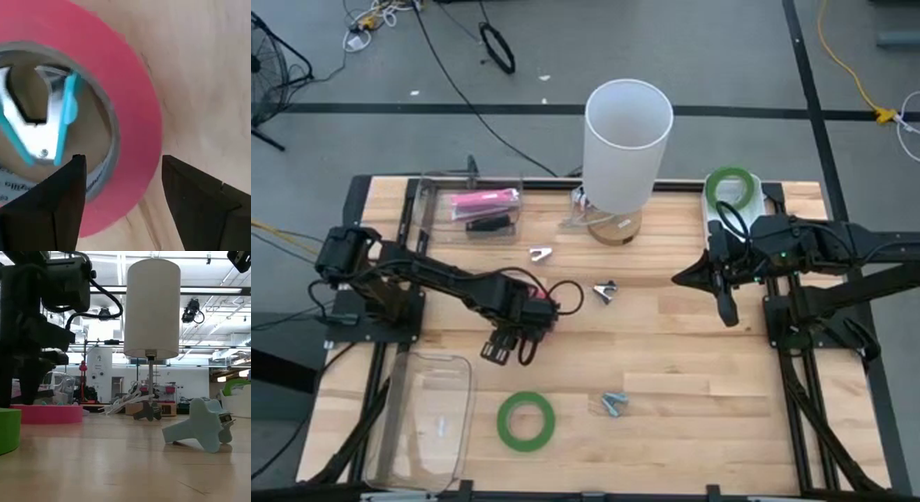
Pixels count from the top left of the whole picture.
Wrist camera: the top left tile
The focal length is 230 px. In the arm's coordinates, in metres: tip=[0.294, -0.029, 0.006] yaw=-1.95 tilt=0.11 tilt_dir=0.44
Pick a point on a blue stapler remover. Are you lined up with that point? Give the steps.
Blue stapler remover: at (32, 137)
Going straight down, the gripper lands at: (125, 167)
Error right in the image ~ -0.046 m
Error up in the image ~ 0.014 m
Image right, in the arm's axes = (cos(yaw), sin(yaw)) = (cos(-1.95), sin(-1.95)) = (-0.370, -0.929)
Image up, in the arm's axes = (-sin(yaw), cos(yaw)) = (0.929, -0.370)
Move = error right * image right + error up * image up = -0.046 * (-0.370, -0.929) + 0.014 * (0.929, -0.370) = (0.030, 0.038) m
New position = tip + move = (0.294, -0.029) + (0.030, 0.038) = (0.324, 0.009) m
Distance to move = sqrt(0.030**2 + 0.038**2) = 0.048 m
Lined up (within 0.02 m)? 0.048 >= 0.02, so no
